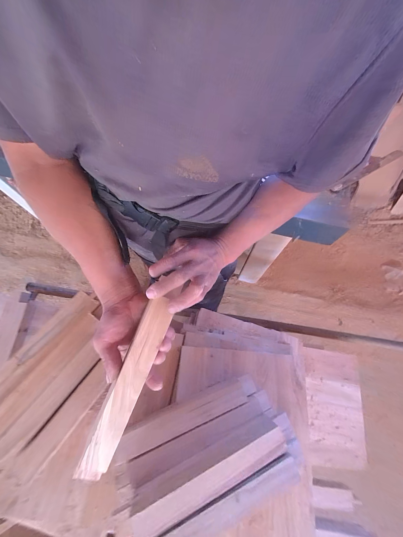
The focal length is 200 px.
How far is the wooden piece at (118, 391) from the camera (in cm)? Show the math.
Opposite edges: (165, 296), (87, 480)
Actual size ≈ 28.6 cm
Size in pixels = √((165 − 87)² + (480 − 296)²) = 200 px
Depth = focal length × actual size ÷ size in pixels = 200 × 28.6 ÷ 200 = 28.6 cm
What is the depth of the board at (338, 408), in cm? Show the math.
Opposite edges: (331, 351), (338, 469)
Actual size ≈ 37.2 cm
Size in pixels = √((338 − 331)² + (469 − 351)²) = 118 px
Depth = focal length × actual size ÷ size in pixels = 200 × 37.2 ÷ 118 = 63.1 cm
